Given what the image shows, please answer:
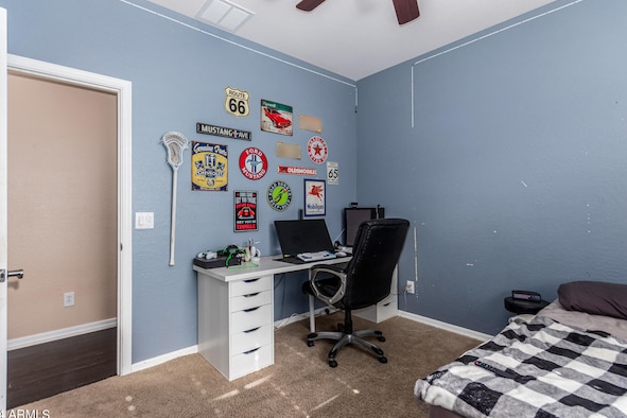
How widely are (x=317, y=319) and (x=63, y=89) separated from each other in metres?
3.24

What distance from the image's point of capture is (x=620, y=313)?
1747 millimetres

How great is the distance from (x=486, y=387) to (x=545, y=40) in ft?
8.54

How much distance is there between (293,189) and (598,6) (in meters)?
2.71

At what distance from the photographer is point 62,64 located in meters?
1.99

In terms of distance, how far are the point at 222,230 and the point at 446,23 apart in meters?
2.57

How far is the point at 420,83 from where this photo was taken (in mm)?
3175

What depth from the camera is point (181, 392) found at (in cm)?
201

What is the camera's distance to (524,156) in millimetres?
2520

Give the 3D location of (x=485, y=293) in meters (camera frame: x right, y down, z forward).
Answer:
(1.50, 0.73, 2.74)

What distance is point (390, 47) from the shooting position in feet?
9.90

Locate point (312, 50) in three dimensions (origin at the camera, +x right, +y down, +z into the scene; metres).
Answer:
(-0.01, -1.55, 3.08)

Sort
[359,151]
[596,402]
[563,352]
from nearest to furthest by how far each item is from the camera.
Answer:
1. [596,402]
2. [563,352]
3. [359,151]

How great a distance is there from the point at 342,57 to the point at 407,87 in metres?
0.75

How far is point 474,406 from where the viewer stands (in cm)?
103

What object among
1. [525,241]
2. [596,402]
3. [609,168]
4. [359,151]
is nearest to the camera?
[596,402]

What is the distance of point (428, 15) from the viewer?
2.50 m

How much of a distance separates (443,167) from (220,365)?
257 centimetres

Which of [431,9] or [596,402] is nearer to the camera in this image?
[596,402]

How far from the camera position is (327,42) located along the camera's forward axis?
2.94m

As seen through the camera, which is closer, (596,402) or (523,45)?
(596,402)

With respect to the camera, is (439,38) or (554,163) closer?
(554,163)

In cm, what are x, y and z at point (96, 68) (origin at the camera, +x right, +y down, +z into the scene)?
(-145, -94, 211)
